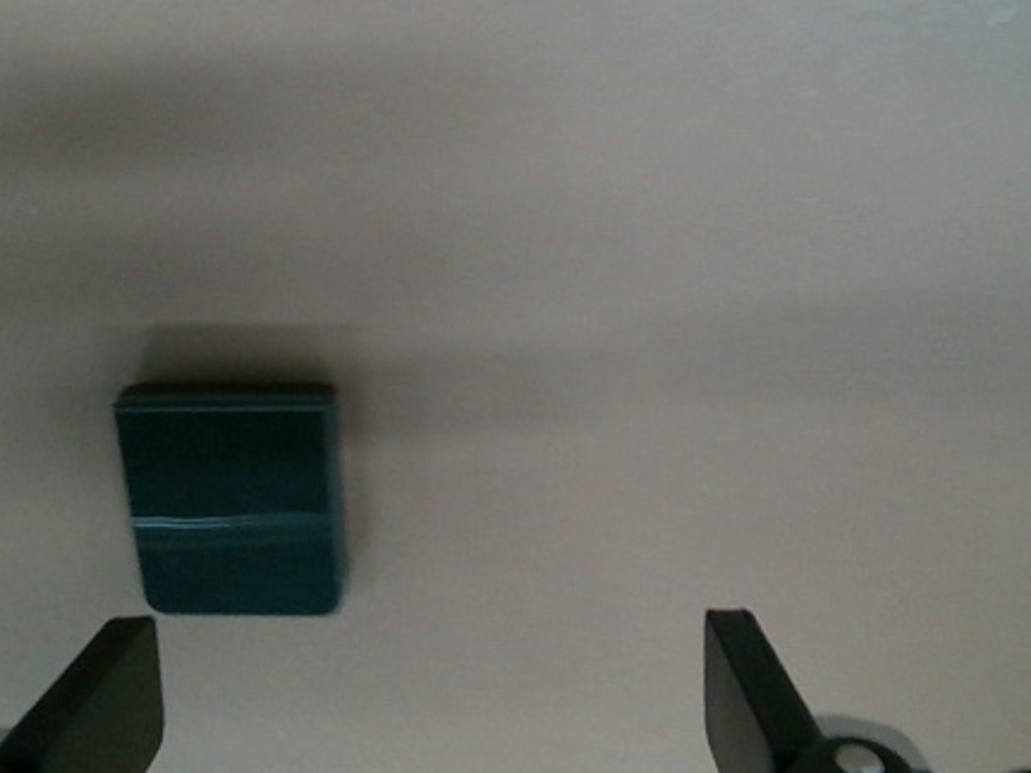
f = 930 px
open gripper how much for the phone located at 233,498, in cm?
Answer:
7.0
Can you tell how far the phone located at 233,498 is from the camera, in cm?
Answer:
30.4
